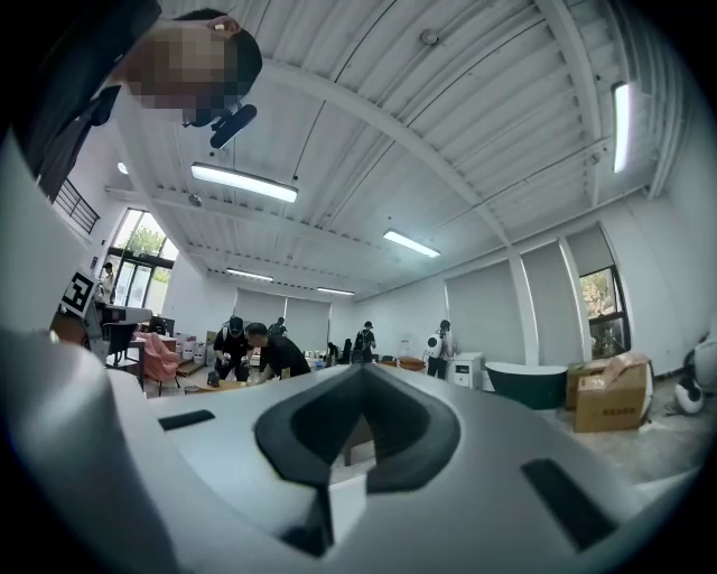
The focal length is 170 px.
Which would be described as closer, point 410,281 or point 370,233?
point 370,233

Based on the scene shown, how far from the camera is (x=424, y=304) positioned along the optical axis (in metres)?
4.19

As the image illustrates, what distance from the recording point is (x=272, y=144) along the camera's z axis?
49.29 inches

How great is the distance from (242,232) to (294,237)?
0.98 meters

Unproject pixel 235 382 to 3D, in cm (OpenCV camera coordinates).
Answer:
(-172.2, 131.2, 177.2)

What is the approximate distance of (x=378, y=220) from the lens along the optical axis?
2447mm

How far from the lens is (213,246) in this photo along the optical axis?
2.99m

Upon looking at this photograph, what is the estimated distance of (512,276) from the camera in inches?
103.12

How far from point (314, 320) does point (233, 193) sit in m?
4.75

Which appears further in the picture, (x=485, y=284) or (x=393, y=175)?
(x=485, y=284)

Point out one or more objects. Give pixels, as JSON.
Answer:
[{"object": "dark green tub", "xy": [560, 385]}]

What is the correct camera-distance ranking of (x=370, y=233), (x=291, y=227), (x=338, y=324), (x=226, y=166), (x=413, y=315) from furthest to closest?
1. (x=338, y=324)
2. (x=413, y=315)
3. (x=370, y=233)
4. (x=291, y=227)
5. (x=226, y=166)

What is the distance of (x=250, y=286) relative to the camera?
4909 millimetres

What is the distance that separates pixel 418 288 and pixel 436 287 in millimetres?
543

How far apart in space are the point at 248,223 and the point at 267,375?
234.9cm

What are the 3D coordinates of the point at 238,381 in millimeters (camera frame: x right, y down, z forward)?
(-1724, 1321, 1821)

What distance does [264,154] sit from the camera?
1.34 metres

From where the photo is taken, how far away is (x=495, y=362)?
90.63 inches
